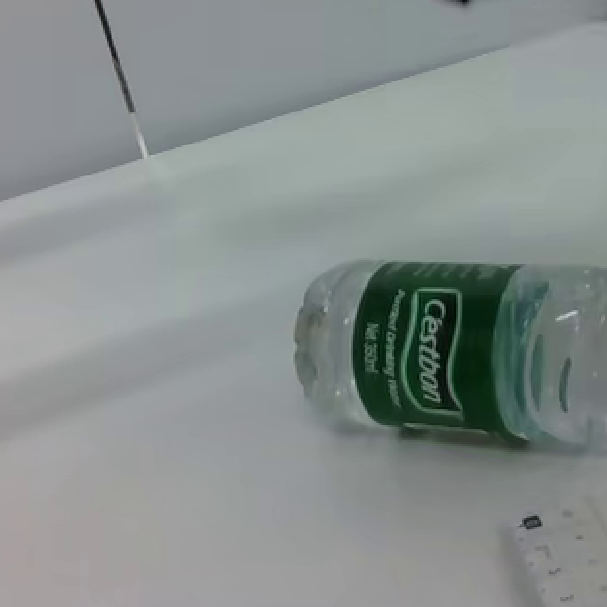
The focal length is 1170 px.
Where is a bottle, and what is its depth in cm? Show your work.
Position in the image: (543, 351)
Edge pixels: (556, 448), (563, 265)
Size in pixels = √((563 - 556)² + (448 - 265)²) = 183 px
Real size ≈ 6.0 cm
Depth = focal length × real size / size in pixels = 1170 × 6.0 / 183 = 38.4 cm
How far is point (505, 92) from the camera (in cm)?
82.4
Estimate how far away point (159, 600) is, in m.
0.369
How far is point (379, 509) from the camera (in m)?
0.388
